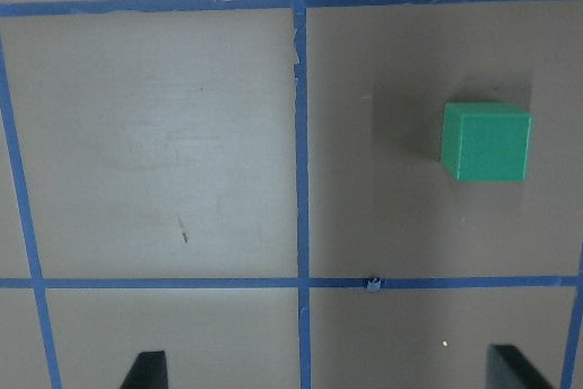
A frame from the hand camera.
- Could you estimate how far the green block is from the camera in cm? Tell me briefly.
- 36.7cm, roughly.
- Do you know how wide the green block is in cm? Tell me briefly.
- Looks like 6.2cm.
